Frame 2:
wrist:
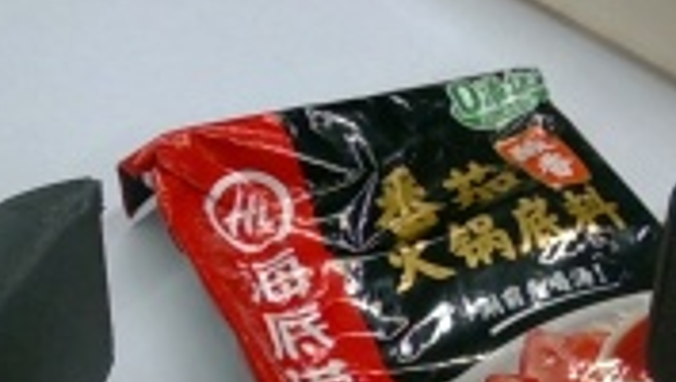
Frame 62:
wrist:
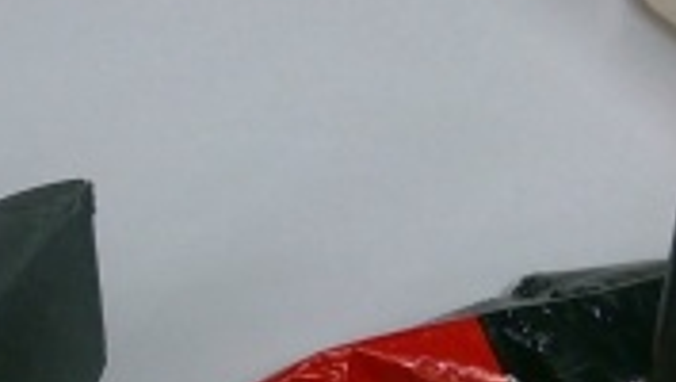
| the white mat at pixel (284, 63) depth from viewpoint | 25.3 cm |
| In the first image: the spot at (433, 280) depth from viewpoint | 23.1 cm |
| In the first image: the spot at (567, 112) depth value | 32.3 cm |
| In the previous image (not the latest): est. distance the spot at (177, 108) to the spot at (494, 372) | 16.3 cm |
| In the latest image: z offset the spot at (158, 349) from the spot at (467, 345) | 2.5 cm |
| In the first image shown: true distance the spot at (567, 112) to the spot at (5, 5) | 23.4 cm |
